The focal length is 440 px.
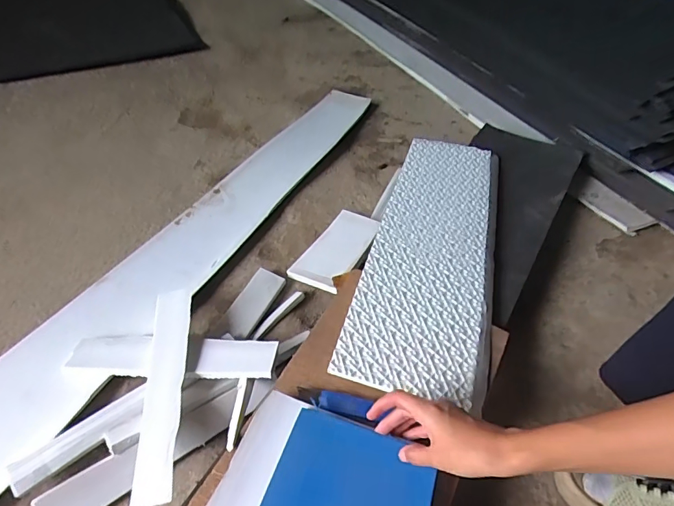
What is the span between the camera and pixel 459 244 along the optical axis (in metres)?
0.674

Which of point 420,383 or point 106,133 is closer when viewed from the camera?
point 420,383

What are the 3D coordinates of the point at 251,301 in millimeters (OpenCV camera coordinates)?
(-137, 78, 709)

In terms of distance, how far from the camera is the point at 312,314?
68.4 centimetres

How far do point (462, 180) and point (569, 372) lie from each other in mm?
361

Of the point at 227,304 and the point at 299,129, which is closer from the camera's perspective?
the point at 227,304

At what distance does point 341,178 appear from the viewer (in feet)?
3.004

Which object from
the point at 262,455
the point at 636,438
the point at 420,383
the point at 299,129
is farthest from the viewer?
the point at 299,129

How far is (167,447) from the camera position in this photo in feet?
1.620

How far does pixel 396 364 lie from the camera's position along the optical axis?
528 millimetres

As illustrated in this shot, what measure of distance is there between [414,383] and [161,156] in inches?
28.89

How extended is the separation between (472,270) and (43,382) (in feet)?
1.958

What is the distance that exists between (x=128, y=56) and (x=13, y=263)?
0.730m

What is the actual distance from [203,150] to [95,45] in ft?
1.779

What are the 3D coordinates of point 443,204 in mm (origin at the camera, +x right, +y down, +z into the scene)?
(179, -81, 745)

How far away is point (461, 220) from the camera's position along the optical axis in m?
0.717

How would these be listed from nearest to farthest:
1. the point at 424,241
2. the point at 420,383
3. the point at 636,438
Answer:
1. the point at 636,438
2. the point at 420,383
3. the point at 424,241

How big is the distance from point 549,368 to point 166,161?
2.659 ft

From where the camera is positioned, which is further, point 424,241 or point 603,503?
point 424,241

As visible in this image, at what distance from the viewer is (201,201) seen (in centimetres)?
84.2

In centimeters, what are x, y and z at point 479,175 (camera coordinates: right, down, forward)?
(26.3, -14.3, 82.1)

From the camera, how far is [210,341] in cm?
59.4

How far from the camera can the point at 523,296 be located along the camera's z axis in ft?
2.248
